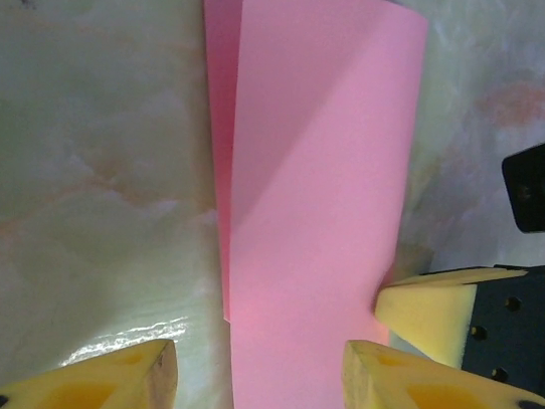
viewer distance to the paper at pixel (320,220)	15.0 cm
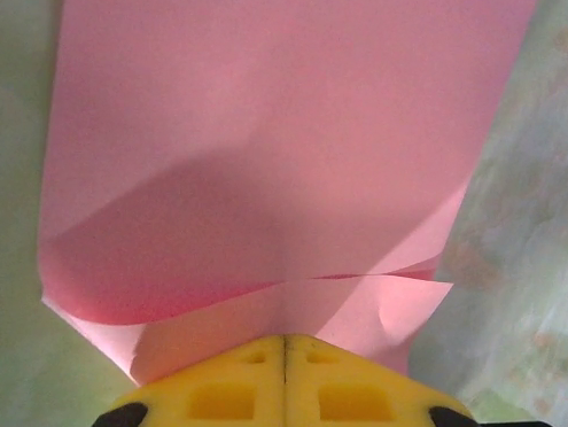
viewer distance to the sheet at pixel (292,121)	7.8 cm
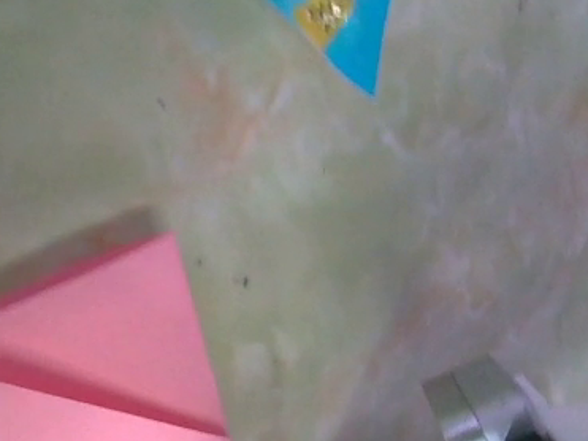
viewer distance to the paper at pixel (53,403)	13.7 cm
